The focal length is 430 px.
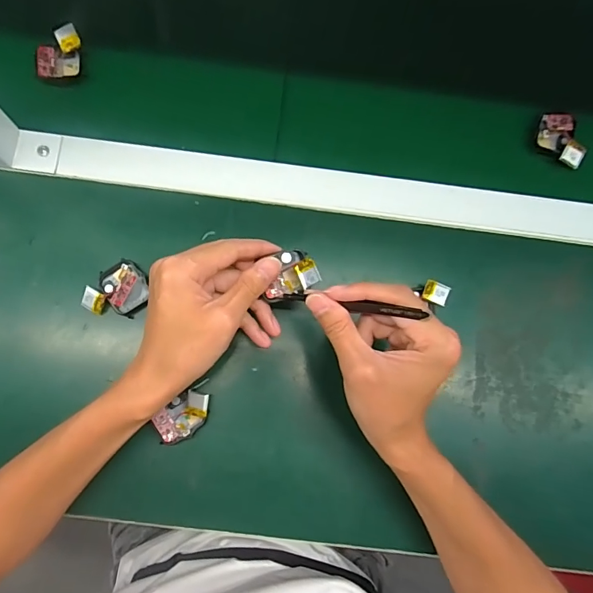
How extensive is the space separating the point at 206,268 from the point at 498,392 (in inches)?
11.46

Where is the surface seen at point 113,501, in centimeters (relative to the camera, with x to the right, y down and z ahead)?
(-16.2, 18.1, 35.3)

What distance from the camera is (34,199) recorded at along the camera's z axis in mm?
384

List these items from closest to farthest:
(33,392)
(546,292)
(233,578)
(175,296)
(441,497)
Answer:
(175,296), (441,497), (33,392), (233,578), (546,292)

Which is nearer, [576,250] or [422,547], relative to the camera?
[422,547]

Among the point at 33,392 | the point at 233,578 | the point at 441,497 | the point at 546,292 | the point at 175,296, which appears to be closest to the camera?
the point at 175,296

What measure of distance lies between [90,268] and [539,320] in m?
0.42

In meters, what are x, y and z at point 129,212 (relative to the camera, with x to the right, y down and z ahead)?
(-0.155, -0.077, 0.385)

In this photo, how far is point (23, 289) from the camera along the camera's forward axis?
37.2 centimetres

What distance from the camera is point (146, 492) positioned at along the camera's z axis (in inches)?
14.13

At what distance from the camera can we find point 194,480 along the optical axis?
14.29 inches

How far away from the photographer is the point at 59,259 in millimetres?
378

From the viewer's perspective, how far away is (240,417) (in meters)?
0.38

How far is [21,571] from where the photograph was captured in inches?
35.24

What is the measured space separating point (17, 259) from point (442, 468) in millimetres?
401

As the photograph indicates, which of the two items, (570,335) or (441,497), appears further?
(570,335)

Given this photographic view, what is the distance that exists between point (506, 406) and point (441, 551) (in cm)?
14.1

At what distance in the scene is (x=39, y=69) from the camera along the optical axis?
0.40 meters

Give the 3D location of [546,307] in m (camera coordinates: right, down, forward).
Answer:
(0.233, 0.012, 0.424)

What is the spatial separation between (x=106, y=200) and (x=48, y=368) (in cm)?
16.1

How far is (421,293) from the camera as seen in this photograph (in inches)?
15.78

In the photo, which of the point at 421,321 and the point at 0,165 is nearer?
the point at 421,321

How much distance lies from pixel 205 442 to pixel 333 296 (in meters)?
0.18
